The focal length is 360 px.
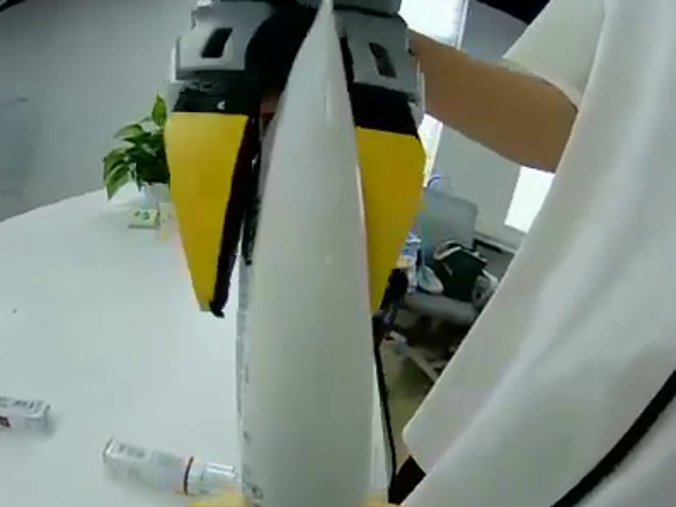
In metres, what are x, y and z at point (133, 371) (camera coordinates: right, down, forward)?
(-0.248, 0.135, 0.369)

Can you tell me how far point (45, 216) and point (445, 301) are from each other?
1.66m

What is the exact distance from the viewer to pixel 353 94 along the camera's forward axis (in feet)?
0.32

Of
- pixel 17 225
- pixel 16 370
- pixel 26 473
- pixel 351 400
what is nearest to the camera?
pixel 351 400

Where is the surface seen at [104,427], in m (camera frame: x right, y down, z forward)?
(-0.235, 0.167, 0.275)

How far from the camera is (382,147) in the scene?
8.9cm

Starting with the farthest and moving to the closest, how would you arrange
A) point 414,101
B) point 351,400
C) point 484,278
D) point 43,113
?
1. point 43,113
2. point 484,278
3. point 414,101
4. point 351,400

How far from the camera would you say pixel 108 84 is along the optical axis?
2042 millimetres

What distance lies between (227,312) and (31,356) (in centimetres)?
32.5

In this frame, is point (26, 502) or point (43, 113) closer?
point (26, 502)

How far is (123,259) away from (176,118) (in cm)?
73.5

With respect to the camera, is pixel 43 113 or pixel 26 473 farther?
pixel 43 113

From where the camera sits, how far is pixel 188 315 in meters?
0.53

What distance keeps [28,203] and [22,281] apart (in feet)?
8.54

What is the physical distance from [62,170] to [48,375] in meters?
2.68

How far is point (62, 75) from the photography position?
1940mm

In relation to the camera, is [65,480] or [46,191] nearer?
[65,480]

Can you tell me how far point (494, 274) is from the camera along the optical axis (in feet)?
5.69

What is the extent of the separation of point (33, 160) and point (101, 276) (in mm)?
2605

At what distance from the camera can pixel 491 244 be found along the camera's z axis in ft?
6.47

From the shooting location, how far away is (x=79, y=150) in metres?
2.14

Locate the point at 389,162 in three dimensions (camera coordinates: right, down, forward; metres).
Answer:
(0.013, -0.023, 0.087)

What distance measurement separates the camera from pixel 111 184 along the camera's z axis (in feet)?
3.10
